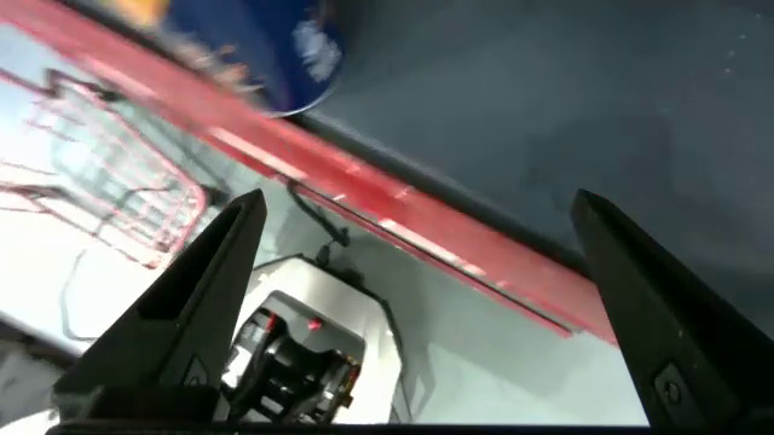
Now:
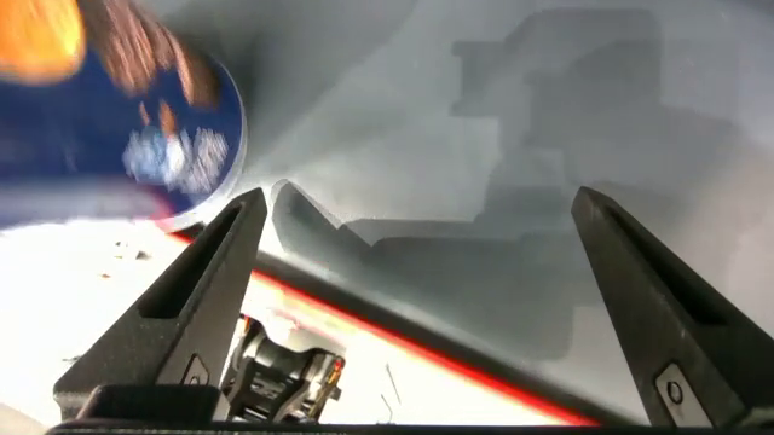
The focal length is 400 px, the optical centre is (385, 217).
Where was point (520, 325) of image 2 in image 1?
[504, 194]
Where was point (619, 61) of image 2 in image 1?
[582, 24]
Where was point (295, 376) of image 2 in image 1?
[311, 378]
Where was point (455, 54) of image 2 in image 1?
[471, 16]
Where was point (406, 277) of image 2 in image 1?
[427, 156]
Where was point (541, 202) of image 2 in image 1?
[523, 112]
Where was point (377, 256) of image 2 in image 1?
[408, 142]
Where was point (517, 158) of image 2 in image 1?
[508, 83]
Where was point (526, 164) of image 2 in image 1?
[514, 87]
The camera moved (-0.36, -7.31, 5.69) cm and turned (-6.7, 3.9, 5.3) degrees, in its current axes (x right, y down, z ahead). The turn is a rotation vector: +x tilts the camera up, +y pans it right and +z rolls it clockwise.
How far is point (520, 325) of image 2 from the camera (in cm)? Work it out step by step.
Same point in image 1: (504, 194)
Lens distortion: small
With the camera's turn undone = (504, 194) rotated by (6.7, -3.9, -5.3) degrees = (472, 138)
Disparity in y = 138 - 325 = -187 px
Pixels from centre = 138 - 217 = -79 px
Depth = (focal length · move down - pixels from centre · move ahead) / disparity = (400 · (-7.31) - (-79) · 5.69) / (-187) = (-2924 - (-449.51)) / (-187) = -2474.49 / (-187) = 13.2 cm
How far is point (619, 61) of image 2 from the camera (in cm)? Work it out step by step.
Same point in image 1: (582, 24)
Lens distortion: small
With the camera's turn undone = (582, 24) rotated by (6.7, -3.9, -5.3) degrees = (540, -48)
Disparity in y = -48 - 61 = -109 px
Pixels from centre = -48 - 217 = -265 px
Depth = (focal length · move down - pixels from centre · move ahead) / disparity = (400 · (-7.31) - (-265) · 5.69) / (-109) = (-2924 - (-1507.85)) / (-109) = -1416.15 / (-109) = 13.0 cm
